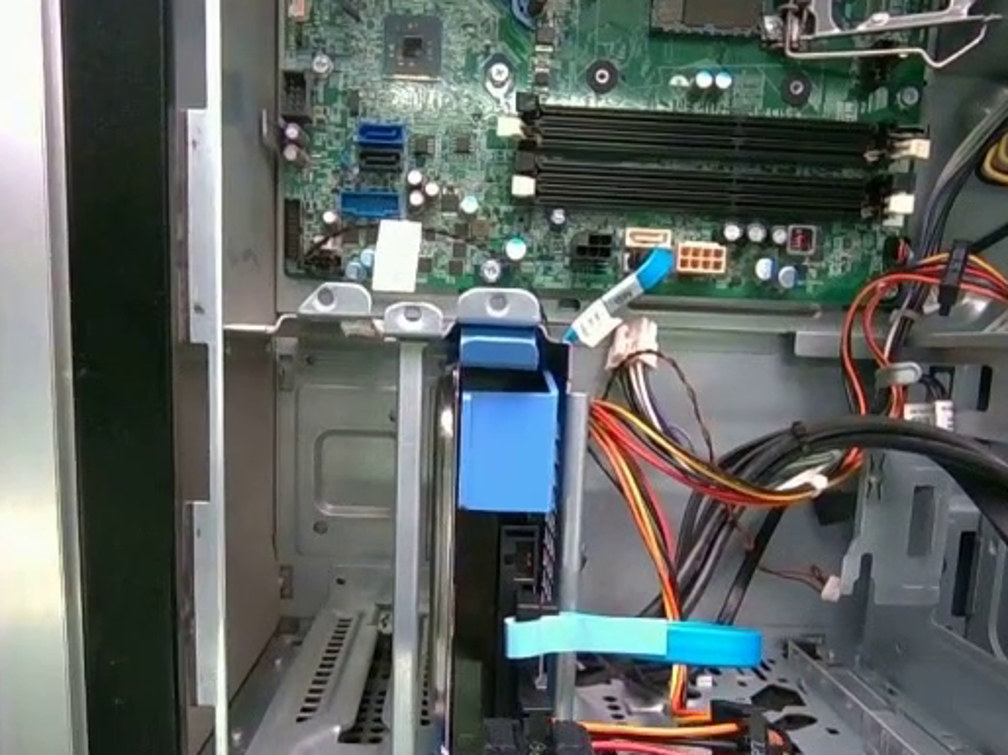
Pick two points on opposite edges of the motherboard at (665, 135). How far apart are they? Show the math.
Actual span ≈ 24.0 cm
Endpoints: (279, 126), (922, 141)
Apparent span = √((922 − 279)² + (141 − 126)²) = 643 px
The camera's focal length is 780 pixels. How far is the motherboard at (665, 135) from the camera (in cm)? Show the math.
Depth = focal length × actual span / apparent span = 780 × 24.0 / 643 = 29.1 cm
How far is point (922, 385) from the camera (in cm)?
30.5
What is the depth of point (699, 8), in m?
0.29
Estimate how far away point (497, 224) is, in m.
0.30
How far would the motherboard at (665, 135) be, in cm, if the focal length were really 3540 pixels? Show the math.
Depth = focal length × actual span / apparent span = 3540 × 24.0 / 643 = 132.1 cm
